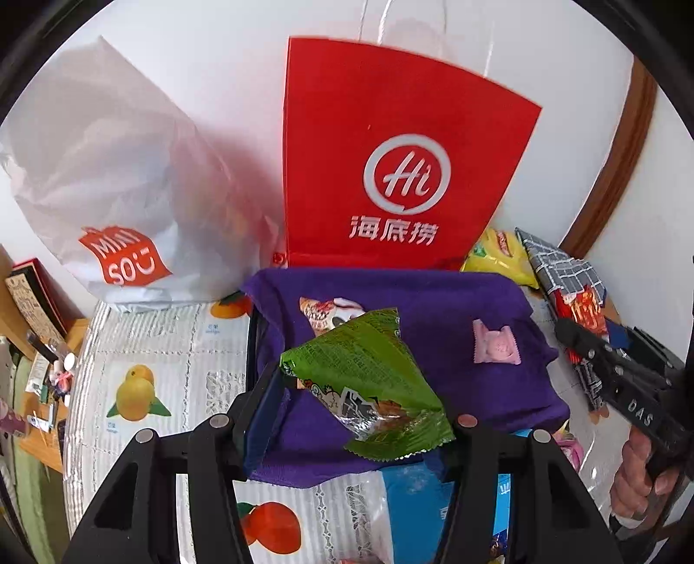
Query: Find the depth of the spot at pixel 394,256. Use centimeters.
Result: About 29.8 centimeters.
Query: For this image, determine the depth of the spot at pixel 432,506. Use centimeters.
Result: Estimated at 13.8 centimeters.
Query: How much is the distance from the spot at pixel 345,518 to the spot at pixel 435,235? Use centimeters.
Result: Around 29.6 centimeters, point to point.
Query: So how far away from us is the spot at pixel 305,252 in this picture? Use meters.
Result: Roughly 0.287 meters from the viewpoint.
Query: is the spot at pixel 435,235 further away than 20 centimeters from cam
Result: Yep.
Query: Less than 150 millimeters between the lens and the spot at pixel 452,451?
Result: Yep.
